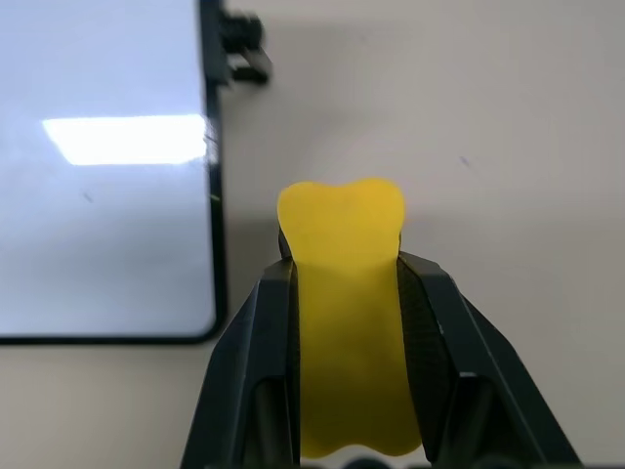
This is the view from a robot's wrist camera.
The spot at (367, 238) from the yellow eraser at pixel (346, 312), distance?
0.019 m
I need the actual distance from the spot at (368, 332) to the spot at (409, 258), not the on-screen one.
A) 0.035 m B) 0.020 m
B
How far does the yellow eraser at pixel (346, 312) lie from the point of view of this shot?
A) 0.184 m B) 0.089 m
B
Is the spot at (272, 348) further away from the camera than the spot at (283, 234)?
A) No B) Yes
A
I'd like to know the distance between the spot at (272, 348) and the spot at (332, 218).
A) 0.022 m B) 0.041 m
B
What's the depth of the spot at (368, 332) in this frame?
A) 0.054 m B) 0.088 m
B
